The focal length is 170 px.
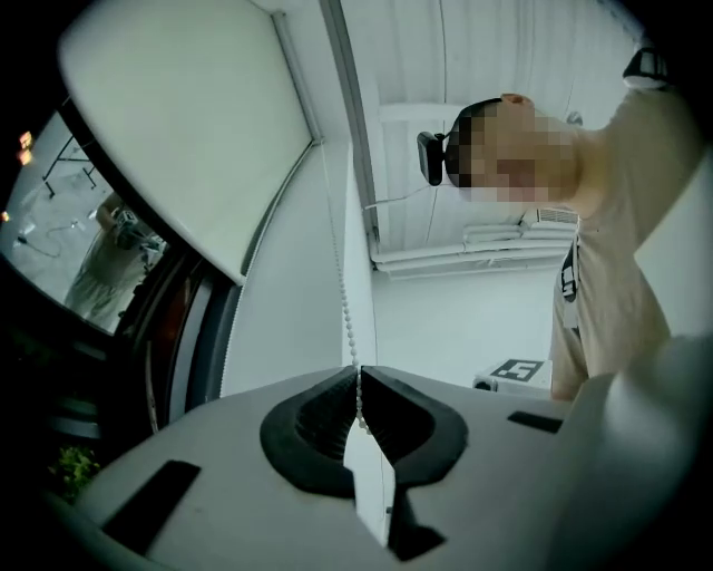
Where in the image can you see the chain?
[343, 302]

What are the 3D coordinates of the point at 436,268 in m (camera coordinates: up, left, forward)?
(0.209, -0.974, 1.982)

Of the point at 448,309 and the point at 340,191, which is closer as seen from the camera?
the point at 340,191

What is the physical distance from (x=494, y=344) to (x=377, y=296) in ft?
4.776

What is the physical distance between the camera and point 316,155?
694mm

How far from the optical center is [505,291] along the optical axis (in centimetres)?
177.2

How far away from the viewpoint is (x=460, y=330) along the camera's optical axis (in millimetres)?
1646

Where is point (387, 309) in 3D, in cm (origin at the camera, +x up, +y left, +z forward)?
(-27.9, -33.3, 188.9)

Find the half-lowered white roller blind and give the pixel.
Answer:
(188,124)

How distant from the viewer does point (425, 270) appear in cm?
199.0

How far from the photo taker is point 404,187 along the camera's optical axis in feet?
4.660

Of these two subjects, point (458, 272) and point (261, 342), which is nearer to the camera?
point (261, 342)

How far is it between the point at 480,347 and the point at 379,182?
1.902 m

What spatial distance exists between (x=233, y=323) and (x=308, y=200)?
1.300 ft

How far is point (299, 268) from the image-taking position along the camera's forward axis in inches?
13.31

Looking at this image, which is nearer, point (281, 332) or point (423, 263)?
point (281, 332)

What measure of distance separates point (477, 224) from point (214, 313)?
2.399m

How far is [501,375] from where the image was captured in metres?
0.127

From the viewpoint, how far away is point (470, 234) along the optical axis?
1.699 meters
